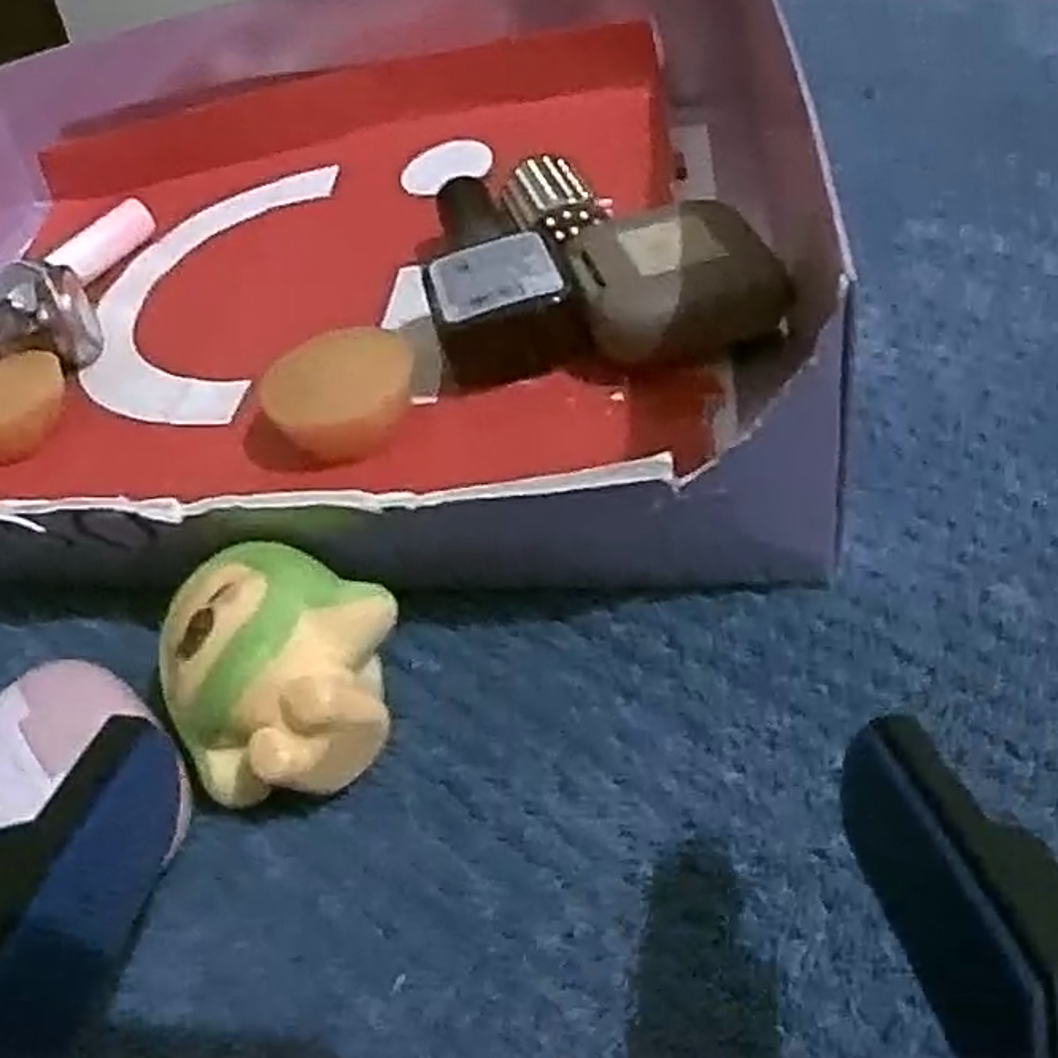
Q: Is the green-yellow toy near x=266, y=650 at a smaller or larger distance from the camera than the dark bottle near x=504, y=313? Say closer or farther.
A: closer
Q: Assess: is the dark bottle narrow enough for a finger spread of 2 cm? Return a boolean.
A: false
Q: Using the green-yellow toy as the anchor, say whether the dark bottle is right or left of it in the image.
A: right
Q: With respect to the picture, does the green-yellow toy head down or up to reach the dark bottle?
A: up
